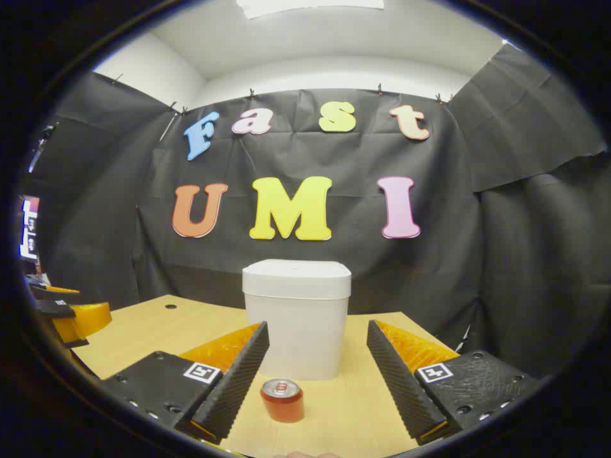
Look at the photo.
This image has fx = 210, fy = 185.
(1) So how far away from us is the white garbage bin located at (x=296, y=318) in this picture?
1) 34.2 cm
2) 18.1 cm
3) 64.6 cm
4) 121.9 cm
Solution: 1
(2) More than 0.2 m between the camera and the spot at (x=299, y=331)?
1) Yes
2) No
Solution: 1
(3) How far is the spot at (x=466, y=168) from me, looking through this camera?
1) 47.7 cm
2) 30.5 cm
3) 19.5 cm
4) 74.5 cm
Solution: 4
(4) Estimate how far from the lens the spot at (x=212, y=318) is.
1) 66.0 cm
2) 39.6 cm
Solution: 1
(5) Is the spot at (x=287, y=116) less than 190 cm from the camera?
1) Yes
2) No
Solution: 1
